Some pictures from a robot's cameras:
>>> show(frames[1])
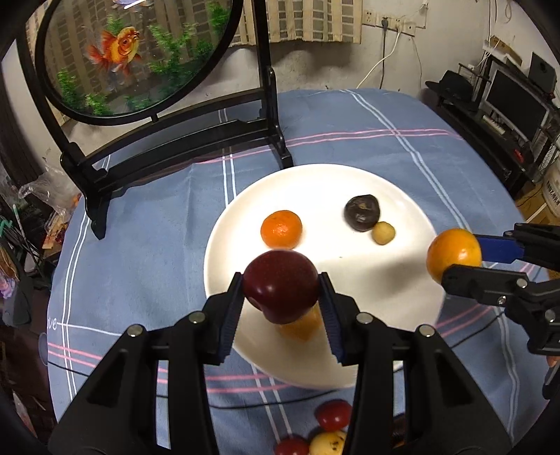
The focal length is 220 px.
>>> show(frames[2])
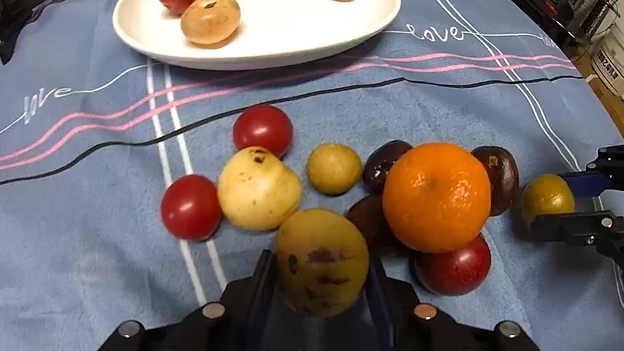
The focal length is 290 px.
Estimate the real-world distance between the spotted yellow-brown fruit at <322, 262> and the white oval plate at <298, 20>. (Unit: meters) The distance is about 0.199 m.
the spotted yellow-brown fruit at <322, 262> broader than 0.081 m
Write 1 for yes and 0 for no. 0
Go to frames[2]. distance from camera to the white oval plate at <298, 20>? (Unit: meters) The white oval plate at <298, 20> sits about 0.213 m away.
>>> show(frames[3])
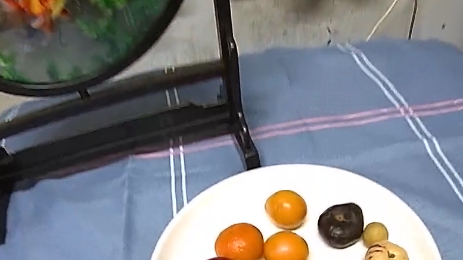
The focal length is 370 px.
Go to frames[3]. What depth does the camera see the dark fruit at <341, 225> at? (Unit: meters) 0.331 m or so.
